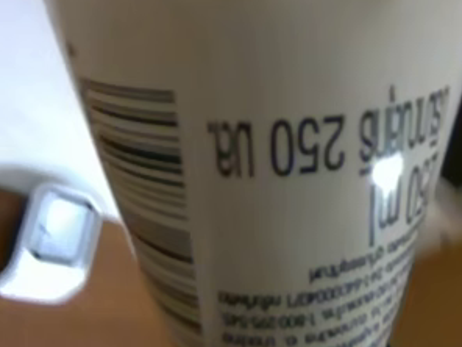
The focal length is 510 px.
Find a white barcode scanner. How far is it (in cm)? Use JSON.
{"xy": [42, 277], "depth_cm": 59.3}
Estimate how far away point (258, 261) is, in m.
0.062
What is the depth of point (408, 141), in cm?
6.4
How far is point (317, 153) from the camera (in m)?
0.059
